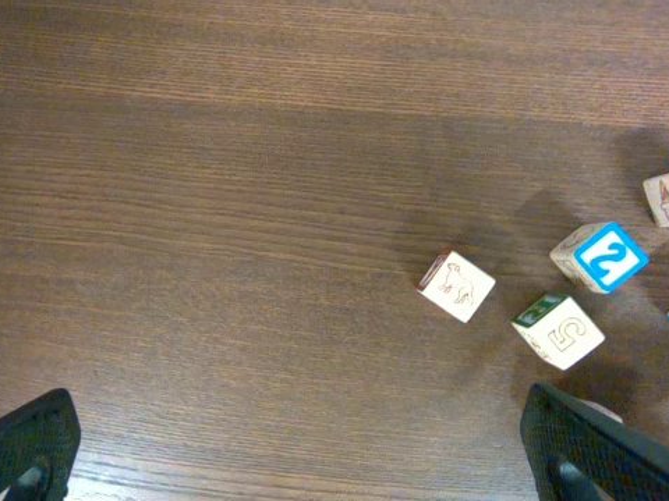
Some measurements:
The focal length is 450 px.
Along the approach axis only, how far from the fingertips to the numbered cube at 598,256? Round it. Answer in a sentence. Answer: The numbered cube at 598,256 lies ahead of the gripper tips, along the gripper axis, by 15 centimetres.
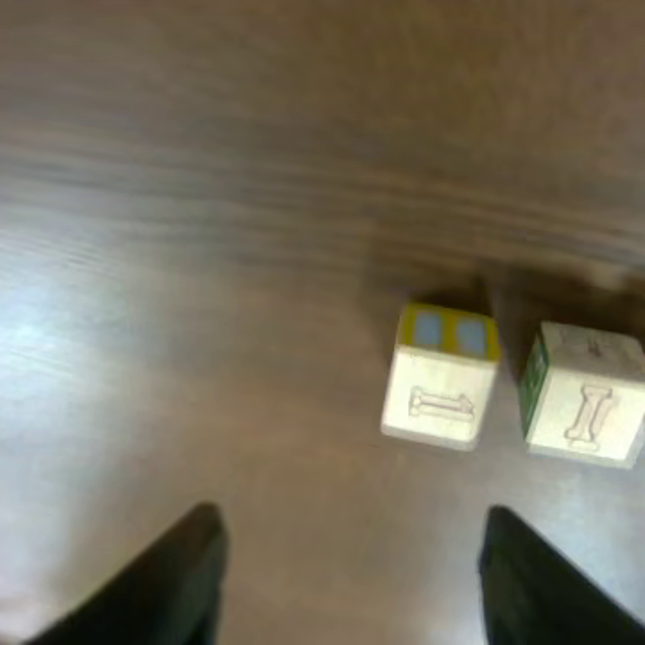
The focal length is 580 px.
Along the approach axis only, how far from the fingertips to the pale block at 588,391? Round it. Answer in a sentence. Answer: The pale block at 588,391 lies ahead of the gripper tips, along the gripper axis, by 8 centimetres.
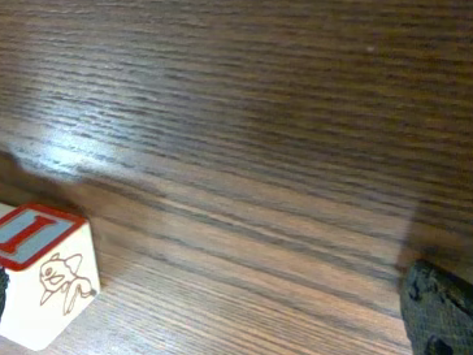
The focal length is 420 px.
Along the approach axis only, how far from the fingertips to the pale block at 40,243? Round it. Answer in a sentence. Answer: The pale block at 40,243 lies ahead of the gripper tips, along the gripper axis, by 3 centimetres.
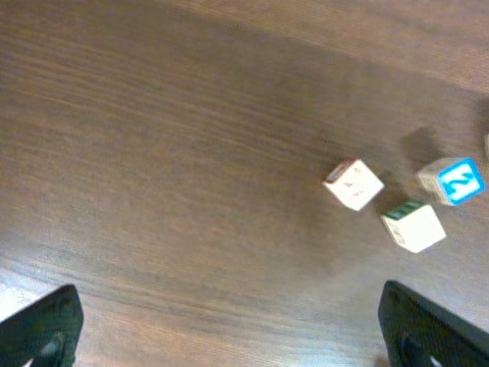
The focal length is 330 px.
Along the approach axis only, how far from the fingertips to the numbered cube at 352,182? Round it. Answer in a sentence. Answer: The numbered cube at 352,182 lies ahead of the gripper tips, along the gripper axis, by 17 centimetres.
